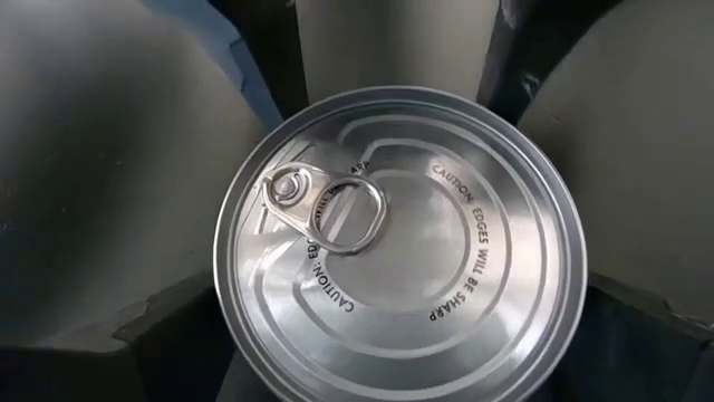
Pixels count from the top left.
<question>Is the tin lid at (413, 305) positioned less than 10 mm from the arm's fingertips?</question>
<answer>No</answer>
